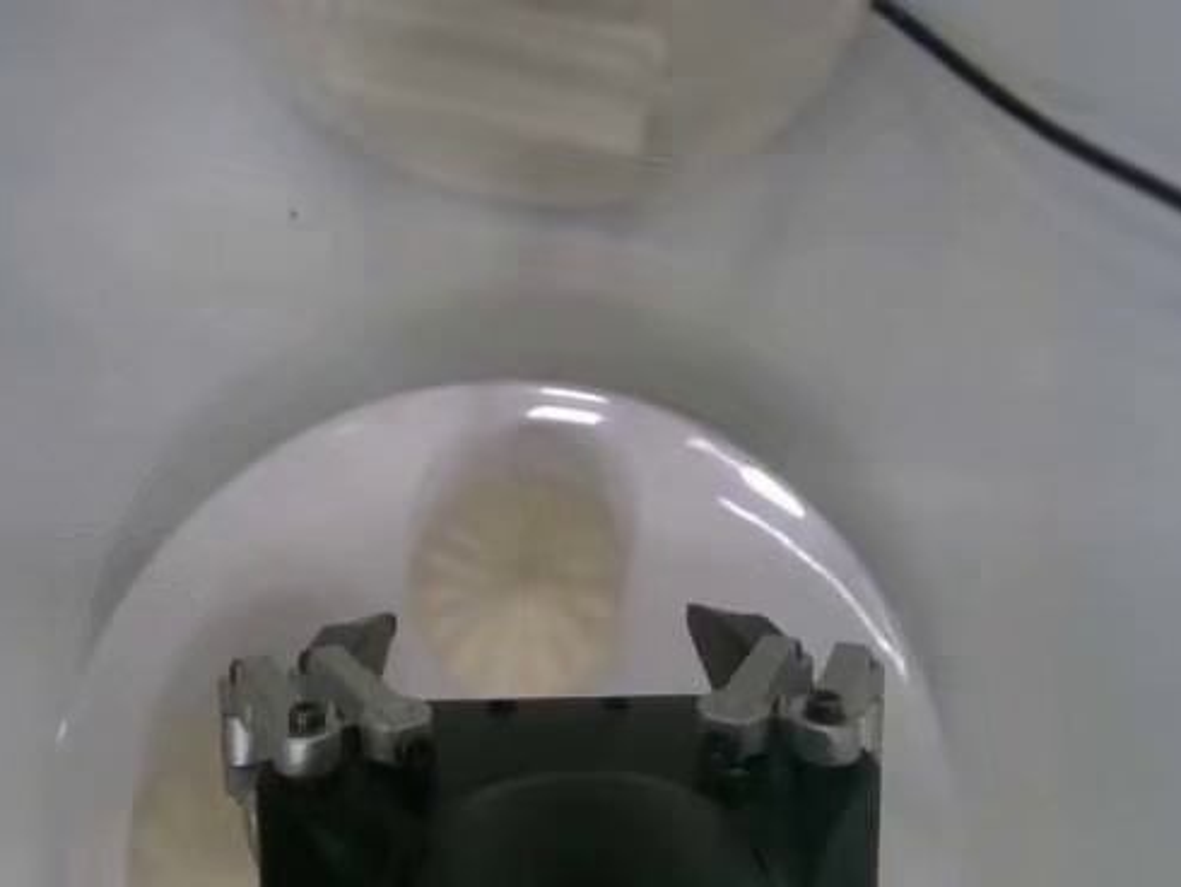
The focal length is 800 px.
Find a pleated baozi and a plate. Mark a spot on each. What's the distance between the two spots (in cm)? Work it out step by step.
Pleated baozi: pixel (519, 565), depth ≈ 30.3 cm
Plate: pixel (232, 531), depth ≈ 28.2 cm
Gap across the image ≈ 10.2 cm
Depth gap = 30.3 - 28.2 = 2.1 cm
Straight-line distance = √(gap across the image² + depth gap²) = √(10.2² + 2.1²) = 10.4 cm
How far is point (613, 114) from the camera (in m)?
0.333
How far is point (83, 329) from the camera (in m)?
0.308
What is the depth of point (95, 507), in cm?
29.8
